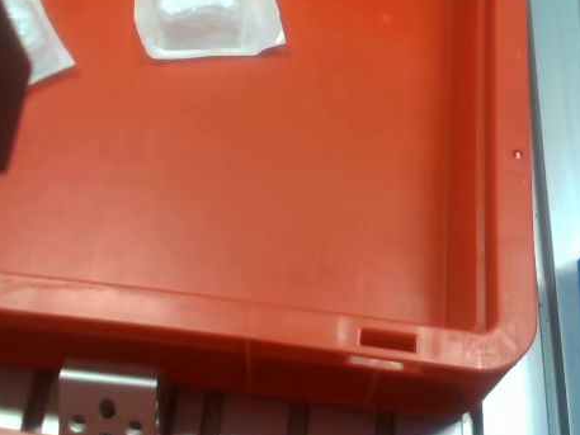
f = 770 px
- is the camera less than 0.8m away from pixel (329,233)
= yes
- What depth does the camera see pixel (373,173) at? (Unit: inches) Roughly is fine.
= 17
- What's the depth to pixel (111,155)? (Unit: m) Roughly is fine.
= 0.42
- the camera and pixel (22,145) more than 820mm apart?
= no
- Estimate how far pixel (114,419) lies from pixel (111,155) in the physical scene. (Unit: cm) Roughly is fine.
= 15
